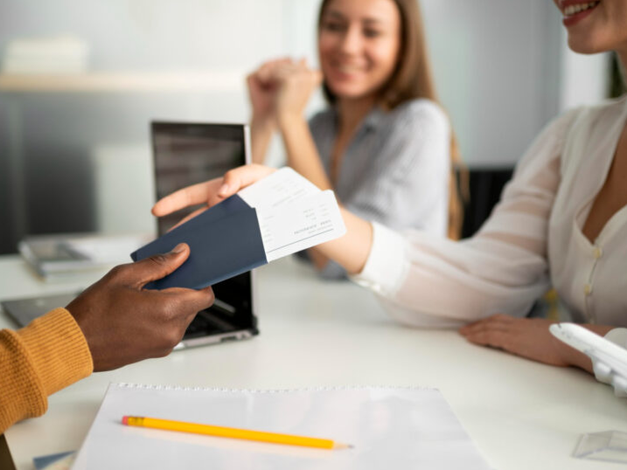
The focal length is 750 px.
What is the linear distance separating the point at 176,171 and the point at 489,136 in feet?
8.07

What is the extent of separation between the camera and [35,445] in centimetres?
67

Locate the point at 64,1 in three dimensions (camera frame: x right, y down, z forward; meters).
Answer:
(-0.82, -0.77, 2.49)

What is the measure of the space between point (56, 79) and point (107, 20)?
268 millimetres

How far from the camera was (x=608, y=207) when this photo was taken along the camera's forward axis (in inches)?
40.8

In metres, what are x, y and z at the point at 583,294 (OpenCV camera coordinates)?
(0.36, 0.08, 1.01)

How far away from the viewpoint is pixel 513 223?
3.83 ft

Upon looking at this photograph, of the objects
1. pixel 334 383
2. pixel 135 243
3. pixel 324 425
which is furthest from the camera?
pixel 135 243

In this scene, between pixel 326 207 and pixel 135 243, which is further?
pixel 135 243

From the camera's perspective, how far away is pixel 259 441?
63cm

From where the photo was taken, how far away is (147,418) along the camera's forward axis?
2.14 ft

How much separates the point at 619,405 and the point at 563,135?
543 mm

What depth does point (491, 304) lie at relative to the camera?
1098 millimetres

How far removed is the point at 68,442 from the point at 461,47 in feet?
9.44

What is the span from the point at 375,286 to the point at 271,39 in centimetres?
196

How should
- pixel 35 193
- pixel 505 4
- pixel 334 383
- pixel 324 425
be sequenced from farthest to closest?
pixel 505 4 > pixel 35 193 > pixel 334 383 > pixel 324 425

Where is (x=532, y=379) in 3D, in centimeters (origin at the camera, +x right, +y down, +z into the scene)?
(25, 16, 86)

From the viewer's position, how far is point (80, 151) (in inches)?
102

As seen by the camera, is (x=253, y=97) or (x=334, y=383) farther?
(x=253, y=97)

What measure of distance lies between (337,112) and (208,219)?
4.29 feet

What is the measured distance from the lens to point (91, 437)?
0.63 m

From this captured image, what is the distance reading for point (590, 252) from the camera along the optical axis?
1001 mm

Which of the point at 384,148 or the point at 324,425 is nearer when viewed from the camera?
the point at 324,425
